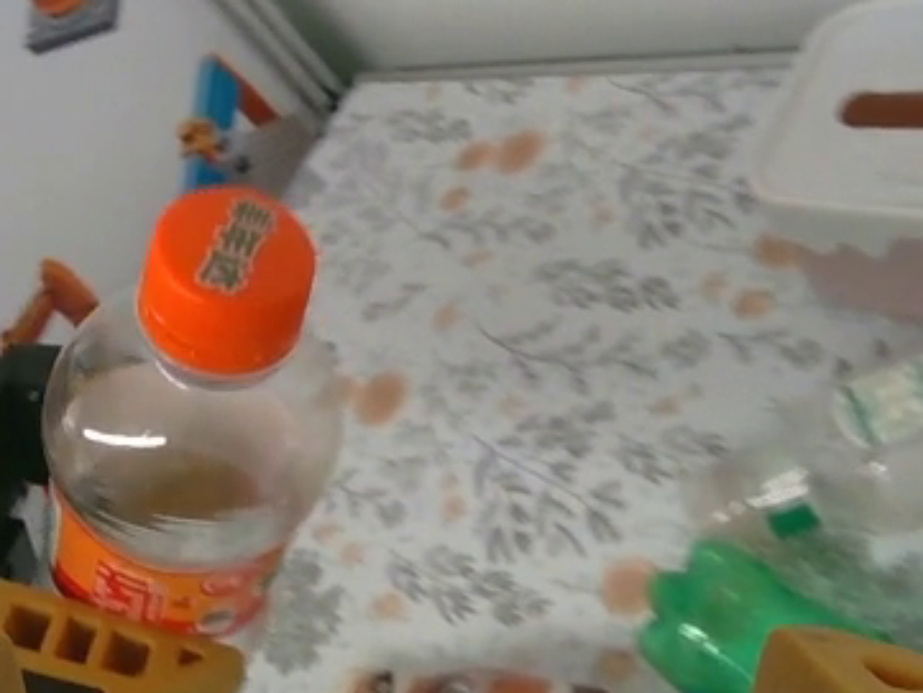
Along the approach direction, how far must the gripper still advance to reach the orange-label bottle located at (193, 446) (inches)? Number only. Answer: 3.9
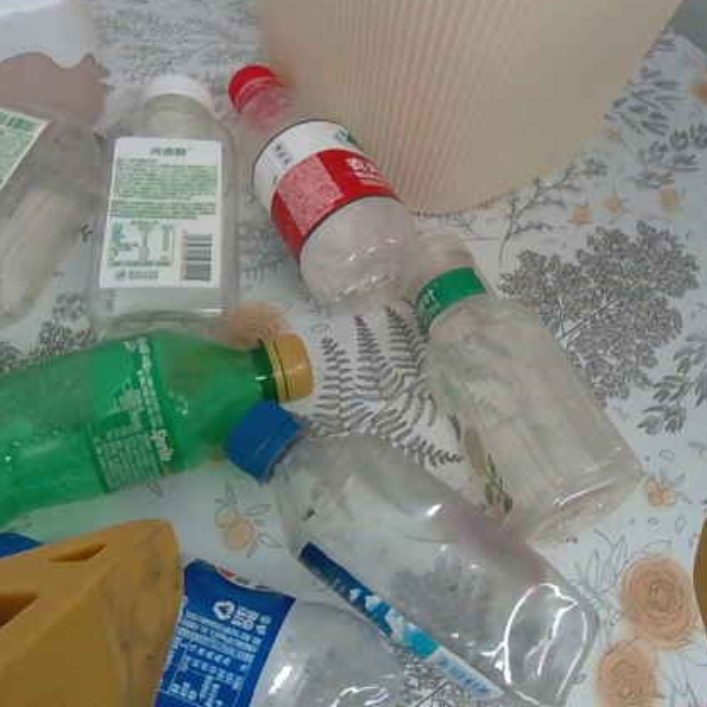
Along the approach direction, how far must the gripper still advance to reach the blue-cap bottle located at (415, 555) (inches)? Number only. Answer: 4.6
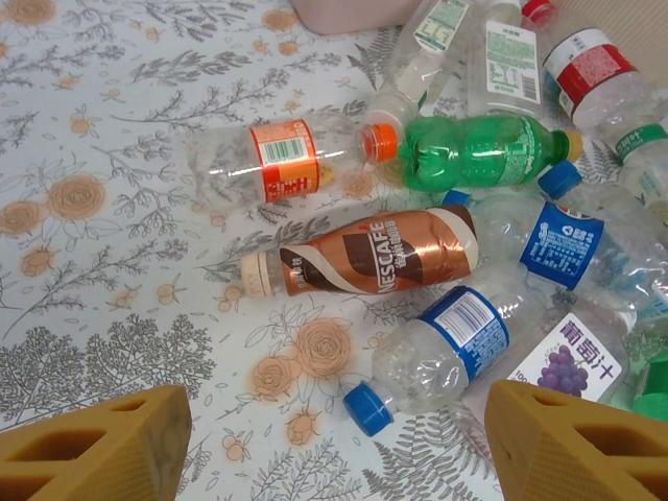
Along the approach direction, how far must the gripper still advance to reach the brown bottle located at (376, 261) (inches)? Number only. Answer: 6.9
